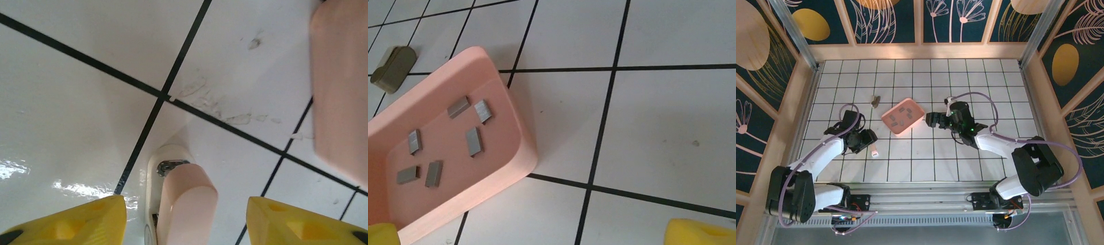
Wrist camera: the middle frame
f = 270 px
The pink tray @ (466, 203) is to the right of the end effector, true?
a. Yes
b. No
b.
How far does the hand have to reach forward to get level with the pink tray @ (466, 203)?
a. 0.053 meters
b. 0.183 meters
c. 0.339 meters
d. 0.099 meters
d.
